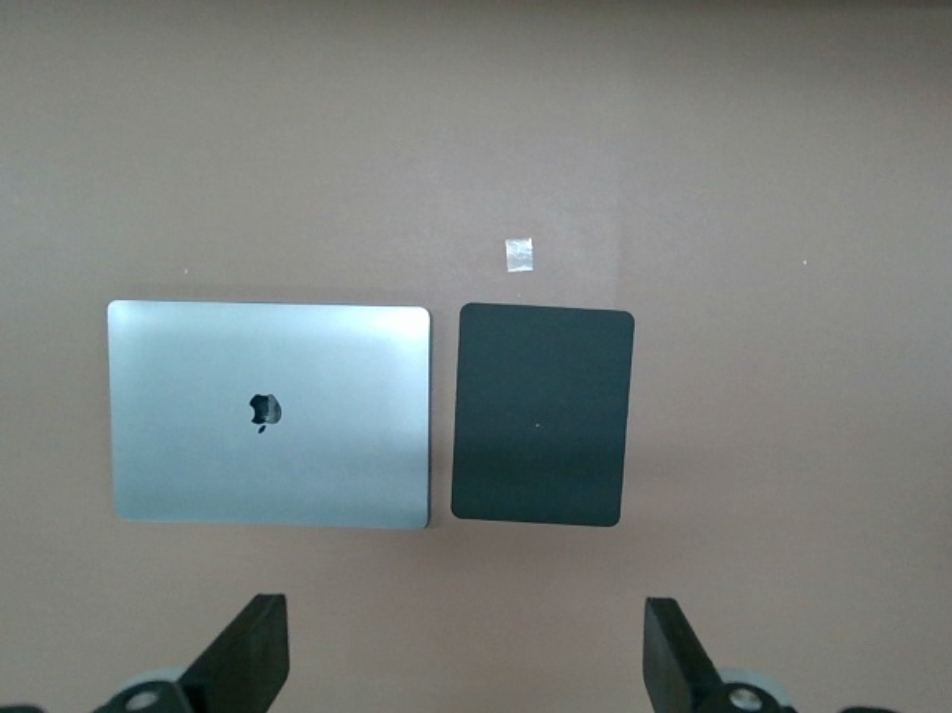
(1) From the wrist camera view, how far is the small tape scrap from the fingertips?
Solution: The small tape scrap sits 438 mm from the gripper's fingertips.
